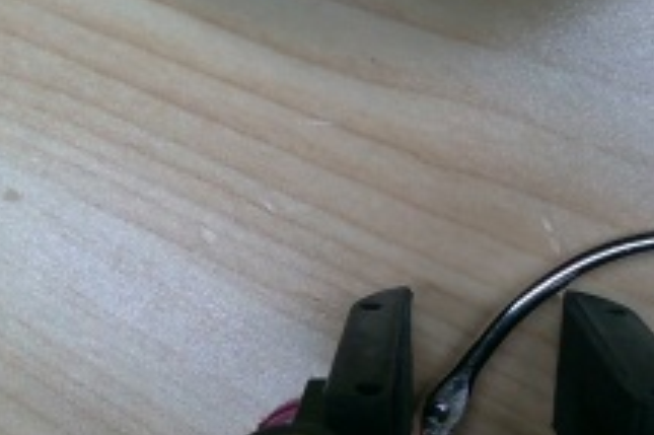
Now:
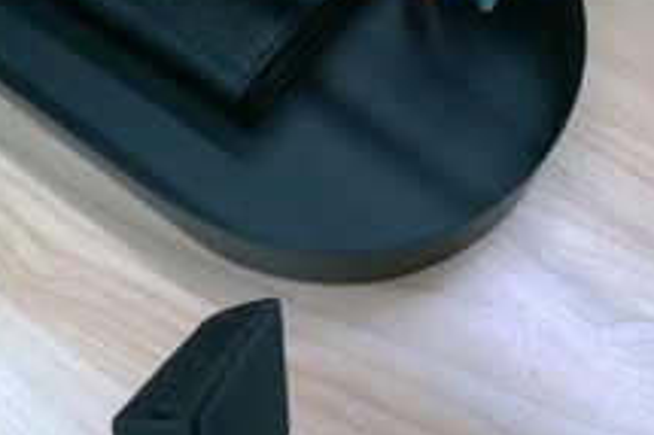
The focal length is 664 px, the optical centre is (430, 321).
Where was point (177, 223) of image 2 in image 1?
out of view
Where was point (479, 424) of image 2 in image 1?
out of view
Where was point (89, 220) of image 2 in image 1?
out of view
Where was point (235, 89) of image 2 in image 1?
out of view
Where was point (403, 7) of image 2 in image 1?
out of view
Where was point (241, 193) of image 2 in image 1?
out of view
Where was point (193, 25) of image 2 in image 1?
out of view
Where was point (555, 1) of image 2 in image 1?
out of view
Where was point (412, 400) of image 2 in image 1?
out of view
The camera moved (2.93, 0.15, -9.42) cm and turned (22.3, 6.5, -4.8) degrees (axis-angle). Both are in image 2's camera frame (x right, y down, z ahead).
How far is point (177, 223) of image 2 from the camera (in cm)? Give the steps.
In image 1: out of view, so can't triangulate
Depth by eye ~ 19.8 cm
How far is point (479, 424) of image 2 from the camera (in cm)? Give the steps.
In image 1: out of view, so can't triangulate
Depth by eye ~ 20.2 cm
